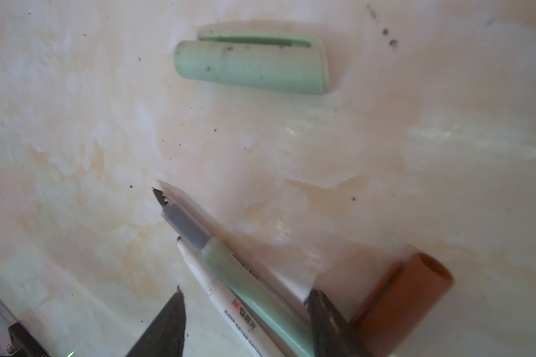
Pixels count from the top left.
Prompt: Listing them right to left as the camera sees them, which should I name first, the brown cap located at [405, 305] or the pale green cap located at [249, 62]?
Response: the brown cap

Prompt: Splitting the image with a vertical line between the pale green pen located at [256, 290] and the brown cap located at [405, 305], is the brown cap located at [405, 305] in the left or right part?
Response: right

Prompt: Which would a tape measure from the camera show a bigger reading for, the pale green cap located at [249, 62] or the yellow-ended white pen located at [227, 297]?
Response: the yellow-ended white pen

Prompt: Would the yellow-ended white pen located at [227, 297] lead if the pale green cap located at [249, 62] and the yellow-ended white pen located at [227, 297] got reeled in toward the camera together?
Response: no

Prompt: If a banner gradually covered the image from the bottom up, which of the pale green cap located at [249, 62] or the pale green pen located at [256, 290] would be hidden first?
Response: the pale green pen

